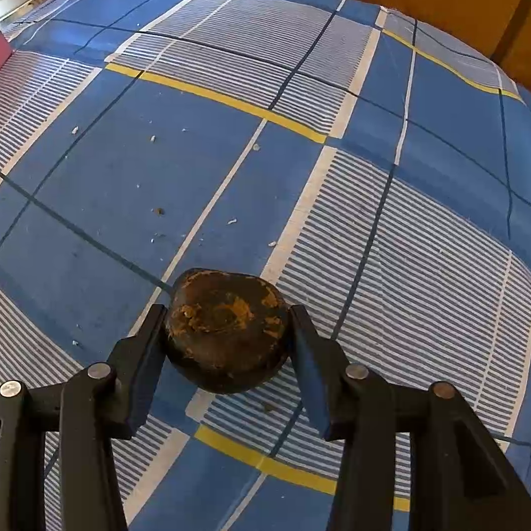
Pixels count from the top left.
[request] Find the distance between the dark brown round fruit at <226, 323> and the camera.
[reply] around 10.2 centimetres
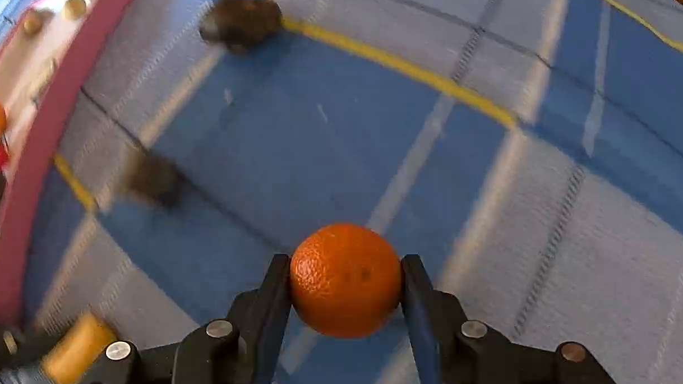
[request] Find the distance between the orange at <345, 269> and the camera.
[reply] around 10.0 centimetres
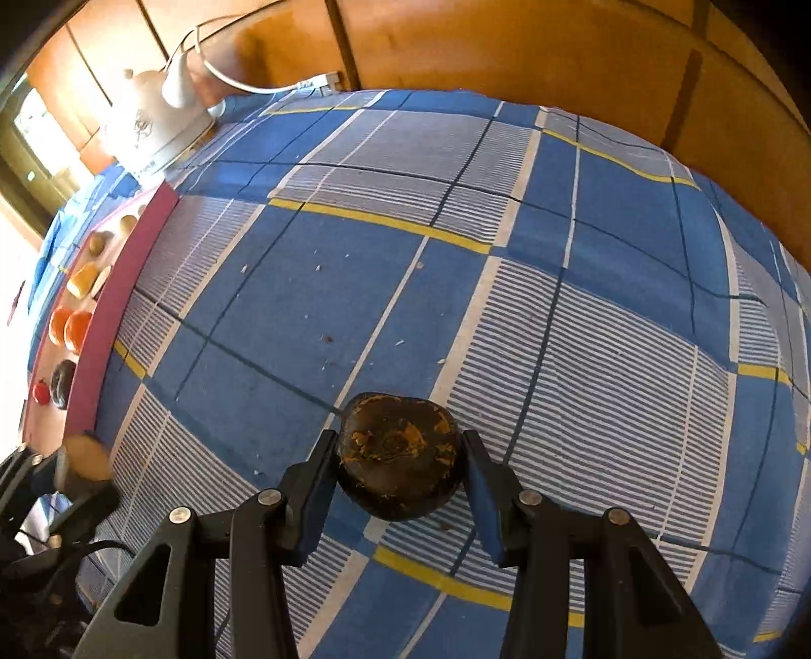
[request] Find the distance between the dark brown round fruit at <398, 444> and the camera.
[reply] around 10.3 centimetres
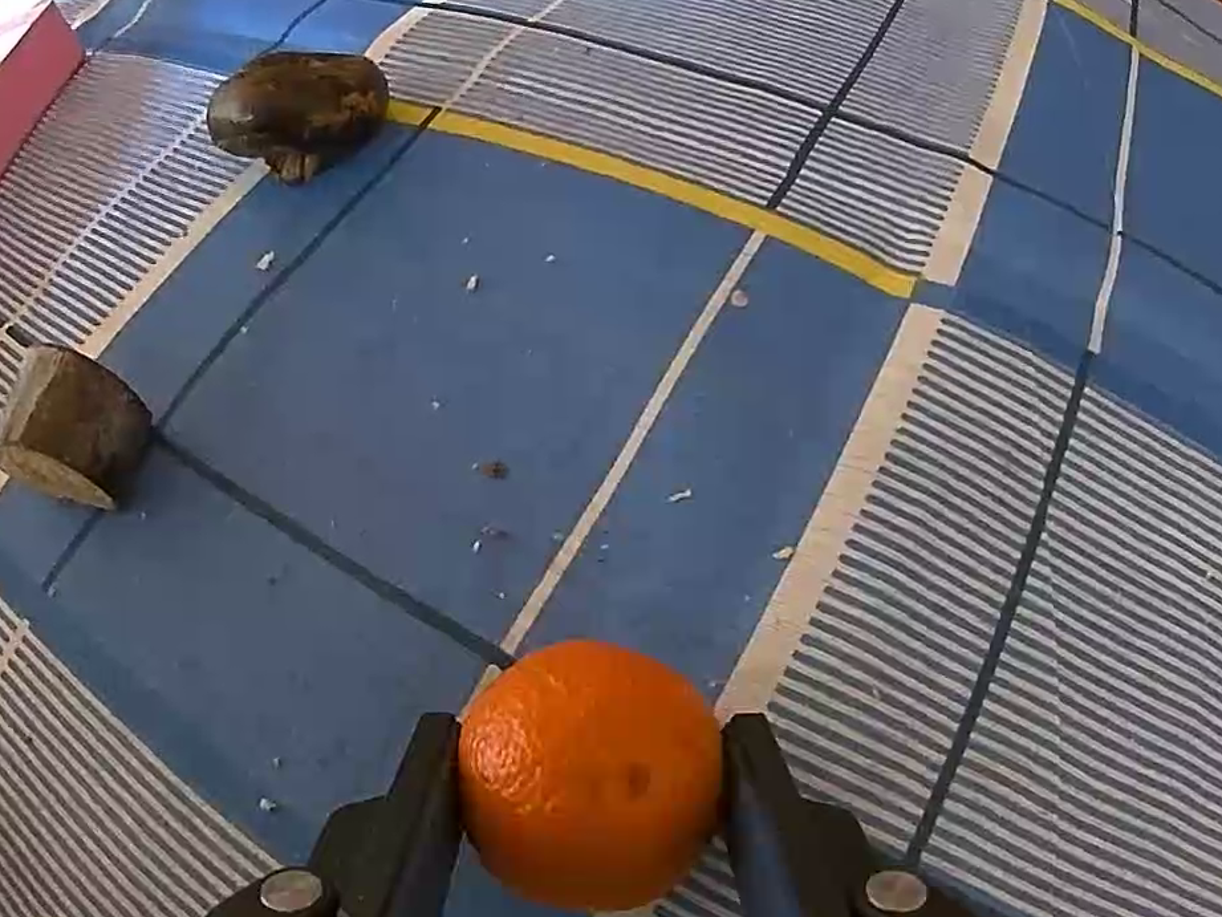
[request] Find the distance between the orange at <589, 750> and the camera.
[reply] around 10.1 centimetres
